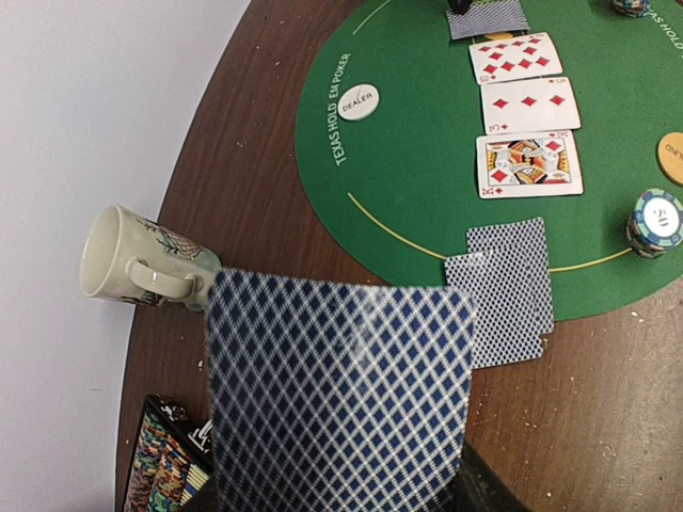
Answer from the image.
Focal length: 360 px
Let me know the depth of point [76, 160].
~36.6 cm
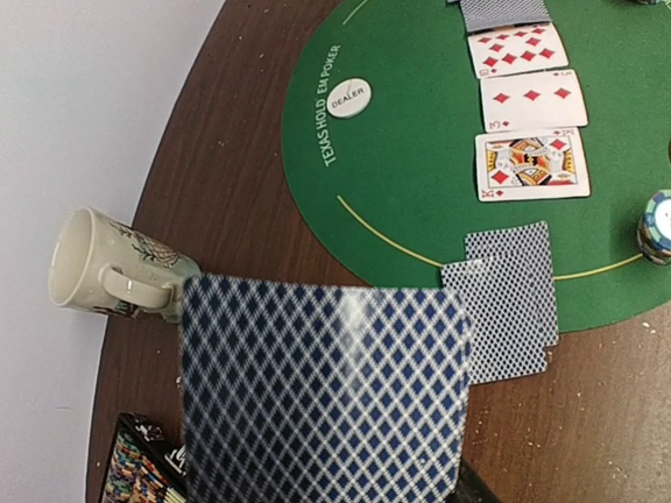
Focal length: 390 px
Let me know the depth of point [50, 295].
~28.8 cm
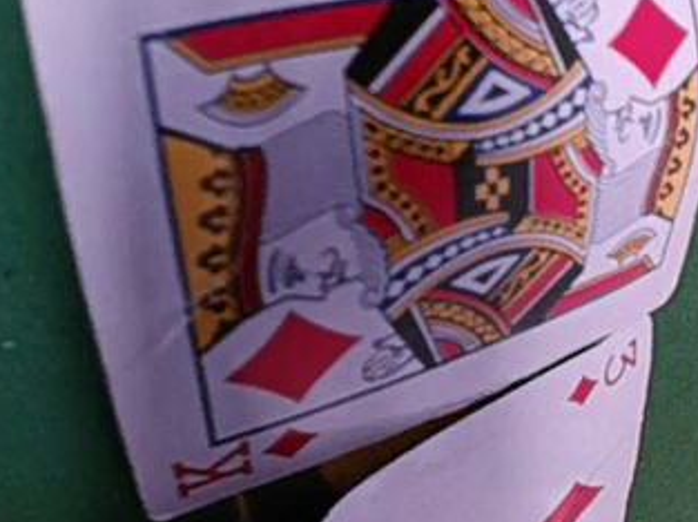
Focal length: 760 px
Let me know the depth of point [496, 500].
~10.5 cm
